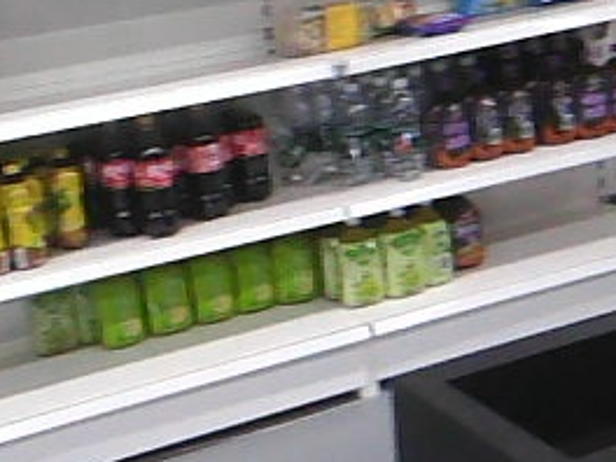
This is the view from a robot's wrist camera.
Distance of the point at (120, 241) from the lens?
232.9 cm
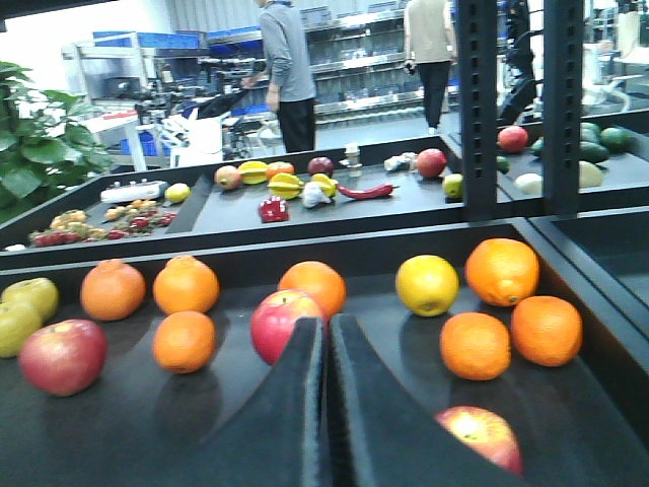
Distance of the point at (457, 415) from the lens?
41.0 cm
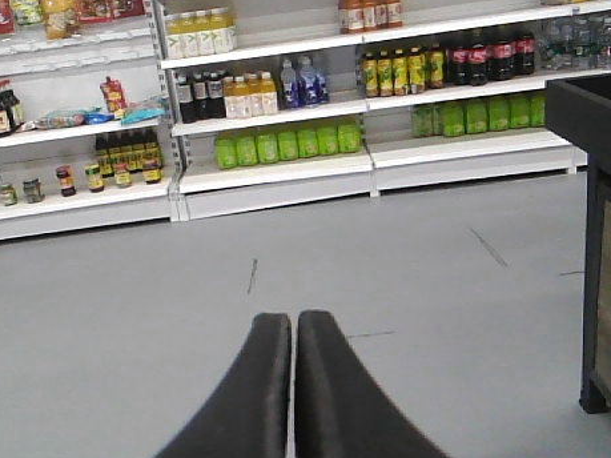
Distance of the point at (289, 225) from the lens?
275.2 cm
